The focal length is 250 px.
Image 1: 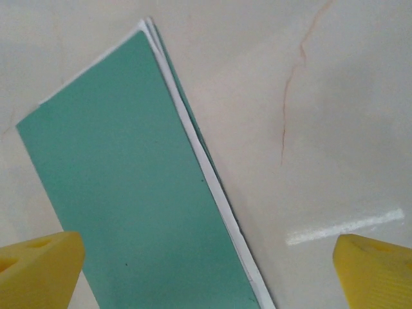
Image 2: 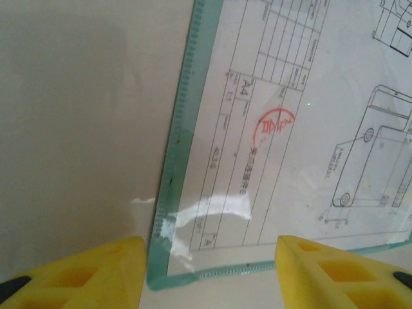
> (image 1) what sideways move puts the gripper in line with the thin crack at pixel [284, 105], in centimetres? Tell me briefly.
That's 5.5 cm to the right.
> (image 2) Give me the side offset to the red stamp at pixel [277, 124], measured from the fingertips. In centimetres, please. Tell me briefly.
For the red stamp at pixel [277, 124]: 3.0 cm to the right.
